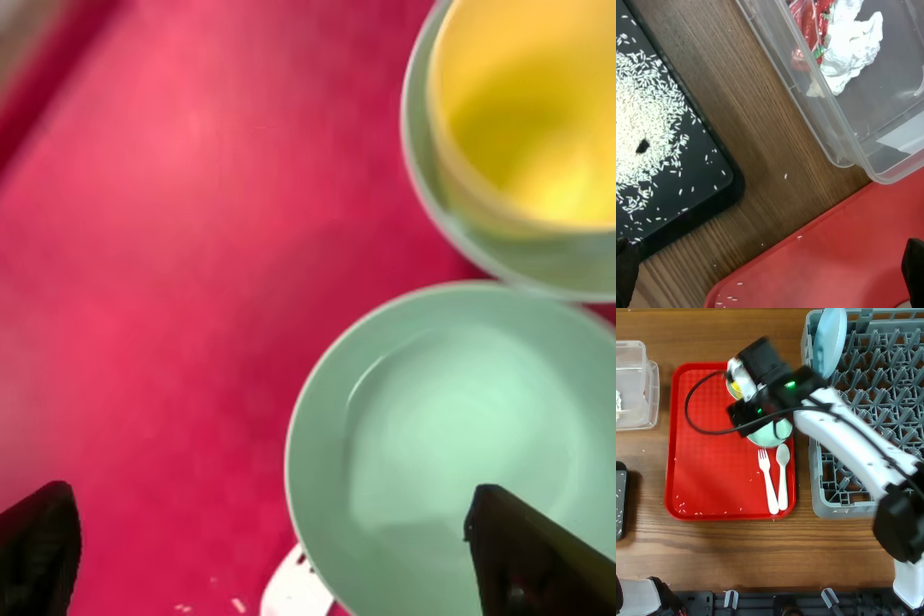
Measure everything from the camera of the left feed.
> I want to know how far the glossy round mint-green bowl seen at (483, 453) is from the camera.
Around 0.216 m.
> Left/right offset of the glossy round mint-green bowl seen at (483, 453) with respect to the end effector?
0.081 m right.
